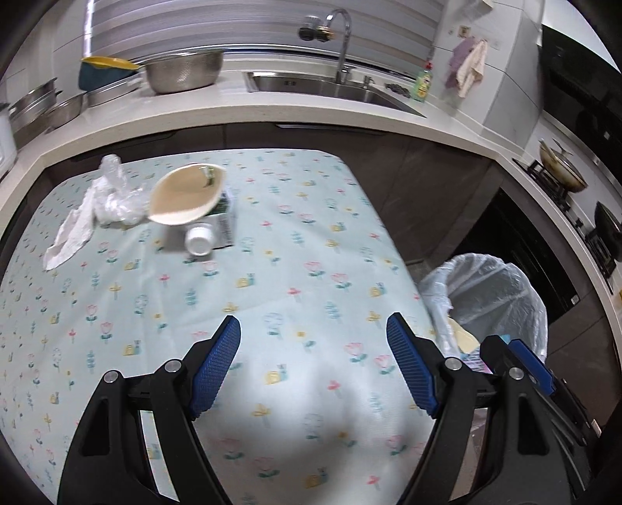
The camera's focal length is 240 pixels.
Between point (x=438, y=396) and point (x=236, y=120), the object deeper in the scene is point (x=236, y=120).
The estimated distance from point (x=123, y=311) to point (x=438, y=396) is 0.263 meters.
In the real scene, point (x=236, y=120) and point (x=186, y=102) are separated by 0.139 meters, point to point.
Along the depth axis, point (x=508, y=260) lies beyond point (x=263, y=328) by 0.579 meters.
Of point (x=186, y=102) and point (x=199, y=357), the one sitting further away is point (x=186, y=102).
